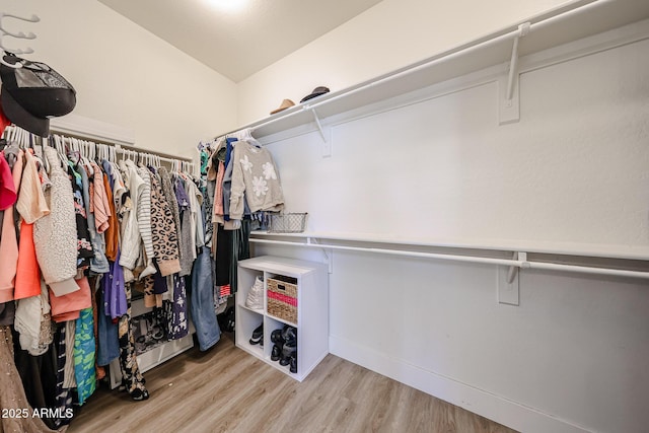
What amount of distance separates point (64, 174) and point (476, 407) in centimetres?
250

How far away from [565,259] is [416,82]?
1.18 meters

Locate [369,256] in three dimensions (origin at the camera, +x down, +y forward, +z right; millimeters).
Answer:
(288, 1561, 329)

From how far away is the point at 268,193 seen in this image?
1728 mm

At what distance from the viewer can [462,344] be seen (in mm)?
1239

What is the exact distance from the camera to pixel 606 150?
0.94 m

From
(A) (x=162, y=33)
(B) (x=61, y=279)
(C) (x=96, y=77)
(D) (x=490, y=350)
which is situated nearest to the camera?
(B) (x=61, y=279)

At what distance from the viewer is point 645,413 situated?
905mm

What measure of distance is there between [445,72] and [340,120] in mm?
712

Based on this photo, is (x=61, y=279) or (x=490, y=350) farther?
(x=490, y=350)

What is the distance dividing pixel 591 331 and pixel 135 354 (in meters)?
2.48

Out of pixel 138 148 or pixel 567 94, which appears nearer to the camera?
pixel 567 94

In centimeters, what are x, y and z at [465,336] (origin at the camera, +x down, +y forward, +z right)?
(69, 123, 81)

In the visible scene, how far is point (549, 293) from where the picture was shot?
105cm

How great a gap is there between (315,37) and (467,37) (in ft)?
3.75

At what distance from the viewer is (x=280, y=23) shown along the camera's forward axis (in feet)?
5.39

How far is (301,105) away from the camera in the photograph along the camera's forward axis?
1512mm

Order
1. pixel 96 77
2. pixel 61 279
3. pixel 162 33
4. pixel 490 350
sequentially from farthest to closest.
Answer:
pixel 162 33
pixel 96 77
pixel 490 350
pixel 61 279

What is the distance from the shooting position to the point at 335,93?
1355 millimetres

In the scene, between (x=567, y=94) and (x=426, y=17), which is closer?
(x=567, y=94)

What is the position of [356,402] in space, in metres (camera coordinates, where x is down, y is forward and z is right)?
(1.11, 1.28, 0.19)

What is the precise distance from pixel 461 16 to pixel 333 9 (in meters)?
0.85

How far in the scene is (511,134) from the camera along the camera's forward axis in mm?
1105
